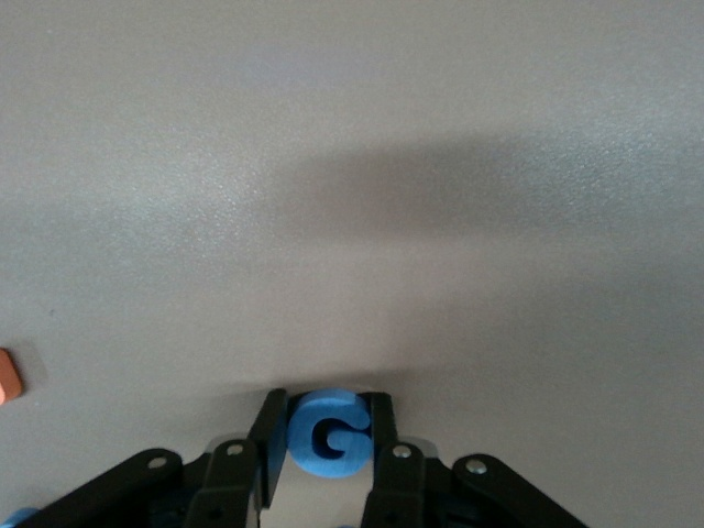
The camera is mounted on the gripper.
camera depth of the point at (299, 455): 15.2 cm
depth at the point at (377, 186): 14.4 cm
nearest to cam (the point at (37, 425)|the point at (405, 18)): the point at (405, 18)
